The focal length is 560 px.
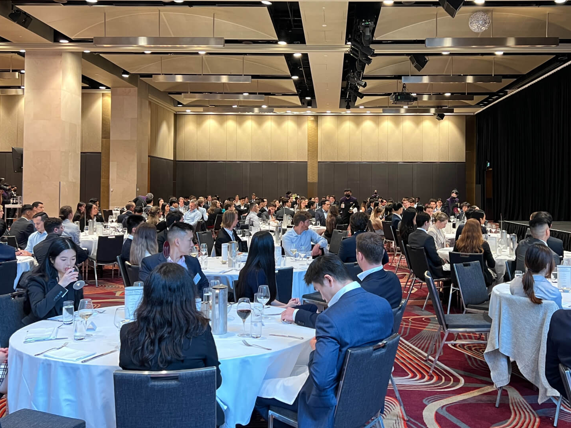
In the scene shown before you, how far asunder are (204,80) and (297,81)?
5000 millimetres

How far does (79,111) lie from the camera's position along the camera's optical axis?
14.8 metres

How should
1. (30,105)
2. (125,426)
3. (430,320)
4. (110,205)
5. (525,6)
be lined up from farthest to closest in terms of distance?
(110,205)
(30,105)
(525,6)
(430,320)
(125,426)

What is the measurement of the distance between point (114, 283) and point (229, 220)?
133 inches

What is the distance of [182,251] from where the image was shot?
15.3 feet

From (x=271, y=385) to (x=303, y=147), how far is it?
2295 centimetres

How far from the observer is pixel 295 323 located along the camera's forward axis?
12.0 feet

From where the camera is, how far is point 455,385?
4.74m

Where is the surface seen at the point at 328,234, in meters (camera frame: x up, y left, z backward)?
(-0.35, -0.73, -9.45)

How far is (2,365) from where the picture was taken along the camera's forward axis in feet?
11.3

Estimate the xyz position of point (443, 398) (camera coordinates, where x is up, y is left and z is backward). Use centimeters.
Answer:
(-148, -126, -442)

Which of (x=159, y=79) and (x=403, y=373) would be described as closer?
(x=403, y=373)

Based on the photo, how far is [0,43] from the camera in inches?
545

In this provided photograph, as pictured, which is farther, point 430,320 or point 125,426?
point 430,320

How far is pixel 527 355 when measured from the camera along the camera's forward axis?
13.3 feet

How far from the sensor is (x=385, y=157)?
25.2 m

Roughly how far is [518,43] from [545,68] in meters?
6.52

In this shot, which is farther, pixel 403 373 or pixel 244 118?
pixel 244 118

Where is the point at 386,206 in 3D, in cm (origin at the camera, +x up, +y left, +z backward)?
(24, -310, -1716)

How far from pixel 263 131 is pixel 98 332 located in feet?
74.3

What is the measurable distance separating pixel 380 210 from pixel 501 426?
8.95 meters

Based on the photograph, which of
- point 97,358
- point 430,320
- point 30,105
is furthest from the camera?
point 30,105

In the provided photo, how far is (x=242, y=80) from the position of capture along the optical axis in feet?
47.7
